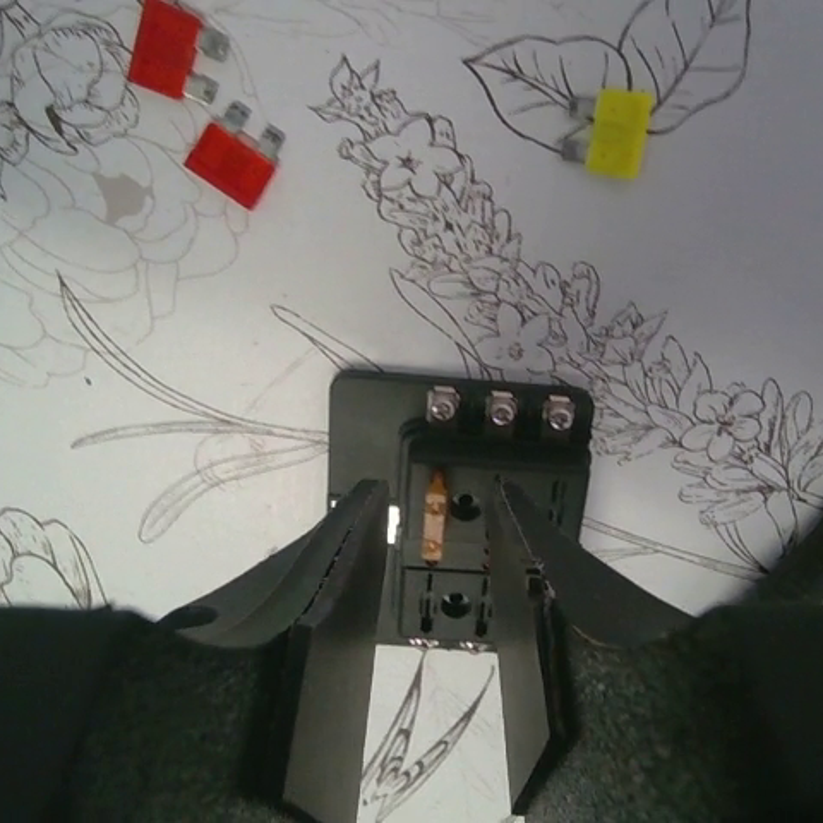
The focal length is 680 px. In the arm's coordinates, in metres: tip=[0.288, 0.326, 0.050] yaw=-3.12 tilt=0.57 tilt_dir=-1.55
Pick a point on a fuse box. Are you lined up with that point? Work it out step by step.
Fuse box: pixel (462, 410)
Spot straight below the gripper: (425, 459)
Gap right in the picture ≈ 0.010 m
Gap up in the picture ≈ 0.009 m
Picture right, in the arm's axes = (cos(yaw), sin(yaw)) = (cos(-3.12), sin(-3.12)) = (-1.000, -0.022)
Picture up, in the arm's axes = (-sin(yaw), cos(yaw)) = (0.022, -1.000)
Move = gap right × picture right + gap up × picture up = 0.010 × (-1.000, -0.022) + 0.009 × (0.022, -1.000) = (-0.010, -0.009) m
Goal = tip + move = (0.288, 0.326) + (-0.010, -0.009) = (0.278, 0.317) m
Distance to move = √((-0.010)² + (-0.009)²) = 0.013 m
Lined up (within 0.02 m)? 0.013 < 0.02, so yes
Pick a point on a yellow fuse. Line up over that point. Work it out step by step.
Yellow fuse: pixel (619, 134)
Spot straight below the gripper: (425, 459)
Gap right in the picture ≈ 0.047 m
Gap up in the picture ≈ 0.077 m
Picture right, in the arm's axes = (cos(yaw), sin(yaw)) = (cos(-3.12), sin(-3.12)) = (-1.000, -0.022)
Picture up, in the arm's axes = (-sin(yaw), cos(yaw)) = (0.022, -1.000)
Move = gap right × picture right + gap up × picture up = 0.047 × (-1.000, -0.022) + 0.077 × (0.022, -1.000) = (-0.045, -0.078) m
Goal = tip + move = (0.288, 0.326) + (-0.045, -0.078) = (0.243, 0.248) m
Distance to move = √((-0.045)² + (-0.078)²) = 0.090 m
Lined up to begin with (within 0.02 m)? 0.090 ≥ 0.02, so no
